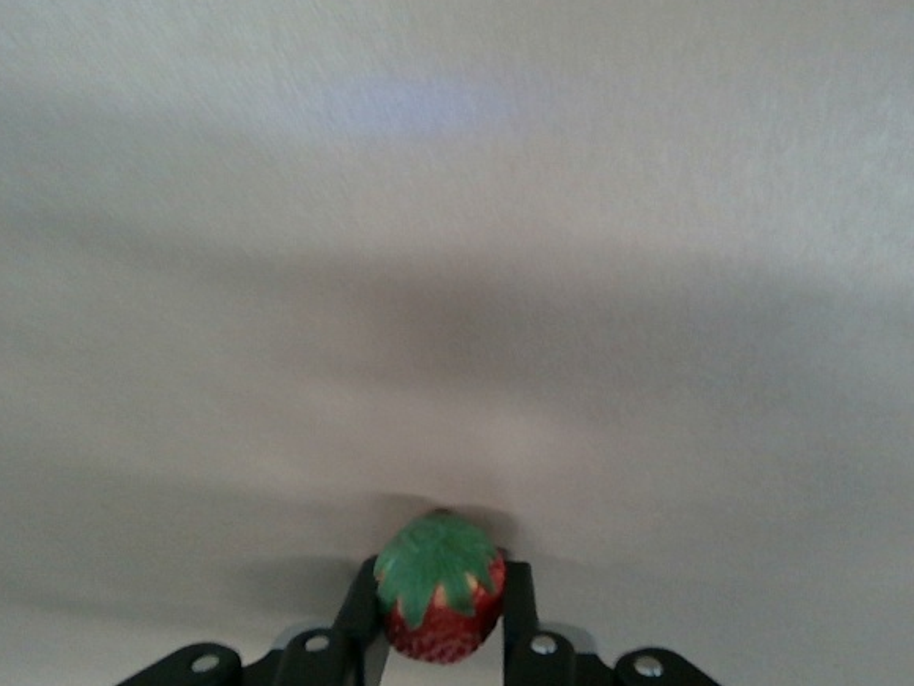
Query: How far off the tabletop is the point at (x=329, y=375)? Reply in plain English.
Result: Its height is 0 mm.
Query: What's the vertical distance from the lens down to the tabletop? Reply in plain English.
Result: The camera is at 136 mm.
